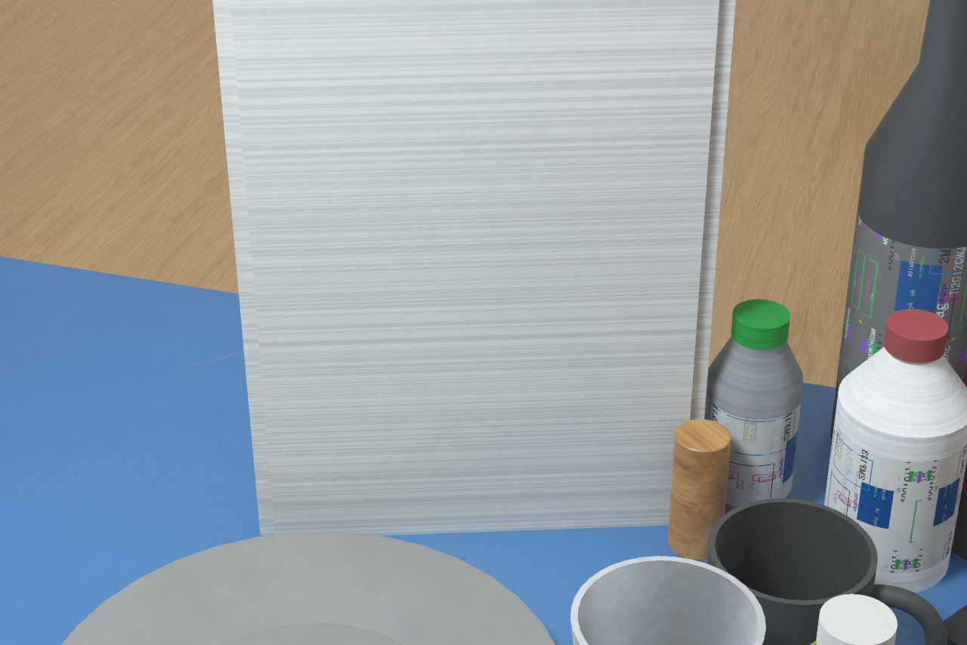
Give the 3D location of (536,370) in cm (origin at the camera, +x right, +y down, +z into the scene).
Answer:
(2.7, 2.5, 92.1)

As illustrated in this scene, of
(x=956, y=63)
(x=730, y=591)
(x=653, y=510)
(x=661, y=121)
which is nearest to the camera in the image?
(x=730, y=591)

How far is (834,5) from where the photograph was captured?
3238mm

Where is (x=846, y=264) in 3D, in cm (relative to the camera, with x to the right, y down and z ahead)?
(49.8, -7.9, 243.6)

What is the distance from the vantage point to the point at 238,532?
0.975 m

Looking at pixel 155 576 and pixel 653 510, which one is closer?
pixel 155 576

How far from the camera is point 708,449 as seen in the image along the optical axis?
0.917 m

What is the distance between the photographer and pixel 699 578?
77.7 centimetres

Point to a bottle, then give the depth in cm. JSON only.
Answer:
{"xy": [903, 450], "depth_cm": 88.1}

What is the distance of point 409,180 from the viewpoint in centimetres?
85.9

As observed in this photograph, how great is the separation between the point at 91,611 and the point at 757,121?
6.758ft

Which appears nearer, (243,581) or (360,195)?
(360,195)

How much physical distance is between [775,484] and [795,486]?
0.164 feet

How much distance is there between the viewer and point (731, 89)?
292.8 centimetres

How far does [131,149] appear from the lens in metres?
2.748

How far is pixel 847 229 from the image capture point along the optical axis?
2.520 metres

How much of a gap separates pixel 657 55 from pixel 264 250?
0.214 m
